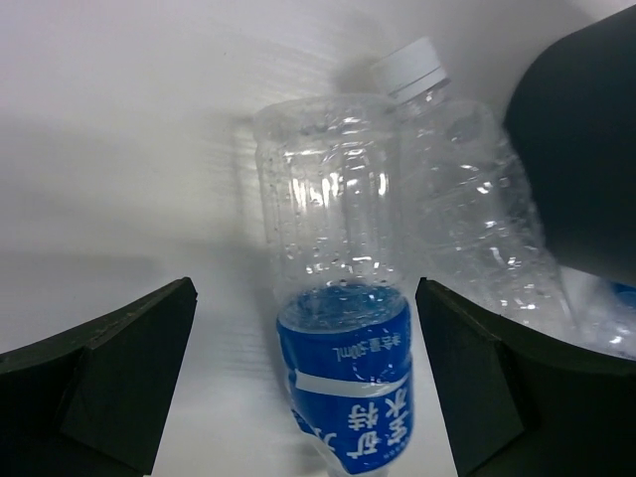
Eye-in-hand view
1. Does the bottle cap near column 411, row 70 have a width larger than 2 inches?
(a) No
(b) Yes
a
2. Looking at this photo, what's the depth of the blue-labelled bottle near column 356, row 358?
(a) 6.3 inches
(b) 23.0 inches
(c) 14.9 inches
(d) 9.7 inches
a
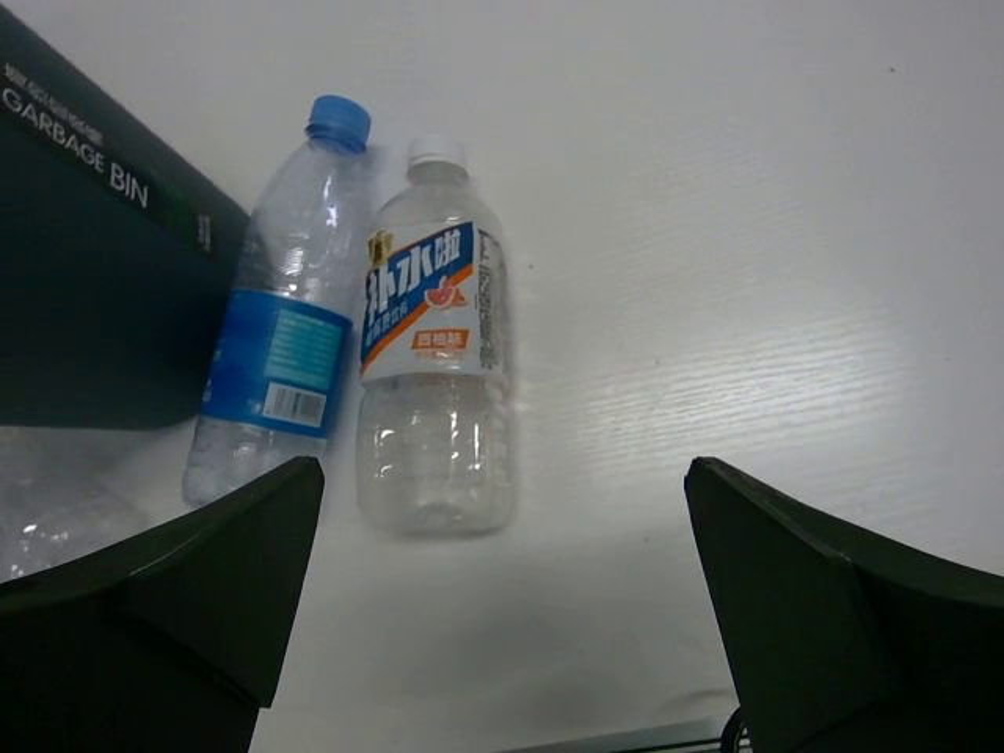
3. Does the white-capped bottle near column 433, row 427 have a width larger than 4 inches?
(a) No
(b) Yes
a
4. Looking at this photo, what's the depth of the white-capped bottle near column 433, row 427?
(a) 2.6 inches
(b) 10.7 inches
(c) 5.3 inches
b
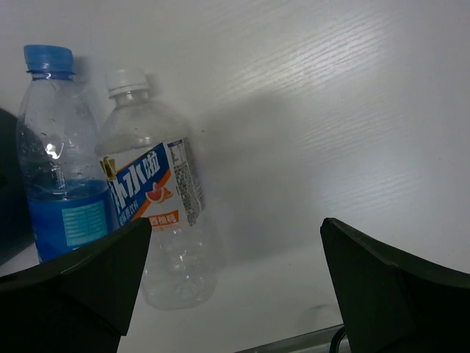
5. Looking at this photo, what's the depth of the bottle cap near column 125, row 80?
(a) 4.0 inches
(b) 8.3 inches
b
